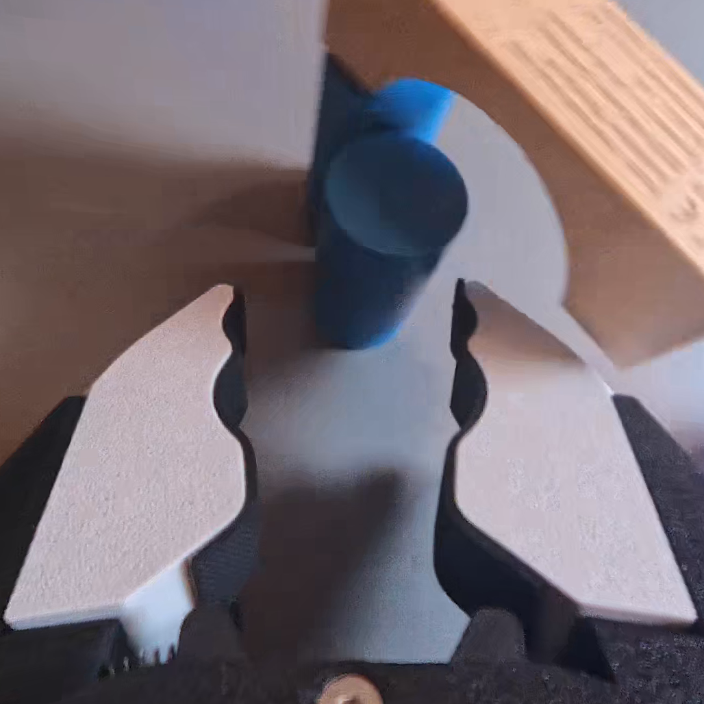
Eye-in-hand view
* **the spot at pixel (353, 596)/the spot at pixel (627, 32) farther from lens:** spot at pixel (353, 596)
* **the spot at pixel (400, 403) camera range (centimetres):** 15.9
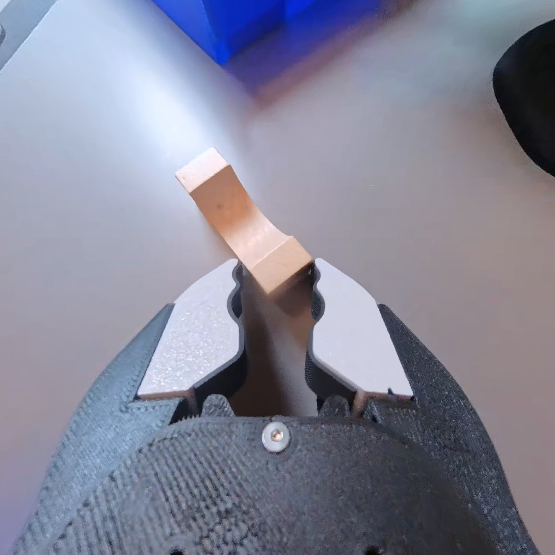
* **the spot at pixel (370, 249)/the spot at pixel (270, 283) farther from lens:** spot at pixel (370, 249)
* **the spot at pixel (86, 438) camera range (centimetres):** 5.3
